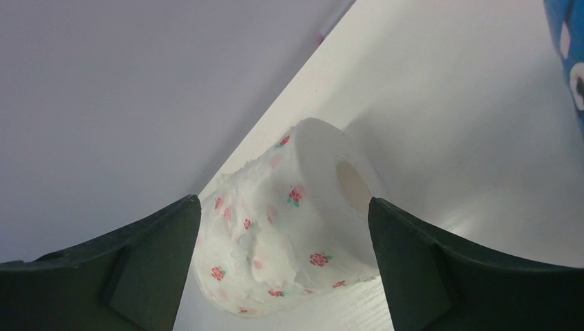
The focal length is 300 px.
From the viewpoint of this photo, the spot at 240,87 is 0.287 m away.
Of the spot at 405,285 and the spot at 296,247, the camera is farther from the spot at 296,247.
The distance from the camera to the spot at 428,189 comes out to 0.215 m.
The range from the camera to the spot at 560,207 is 0.170 m.
The distance between the lens and the spot at 206,118 is 0.296 m.
The spot at 98,193 sits 0.305 m from the camera.
A straight line from the spot at 560,207 to the spot at 240,87 would be 0.254 m long.
